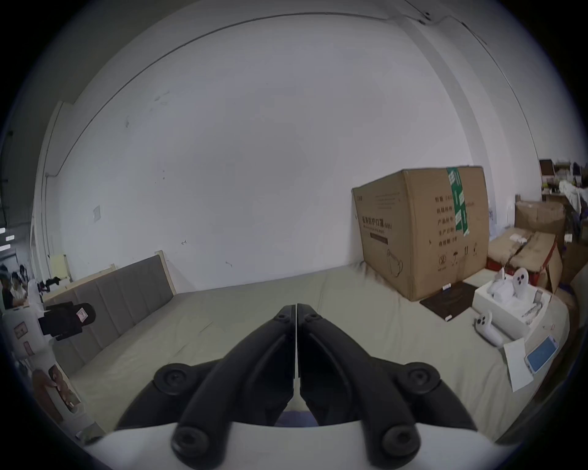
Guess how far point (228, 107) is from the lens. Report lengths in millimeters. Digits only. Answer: 1014
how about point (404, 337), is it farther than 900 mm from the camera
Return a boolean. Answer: false
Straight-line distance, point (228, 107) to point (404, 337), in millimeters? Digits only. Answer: 1633
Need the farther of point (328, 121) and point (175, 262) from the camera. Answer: point (175, 262)
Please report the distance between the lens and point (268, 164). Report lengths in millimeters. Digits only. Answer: 1072
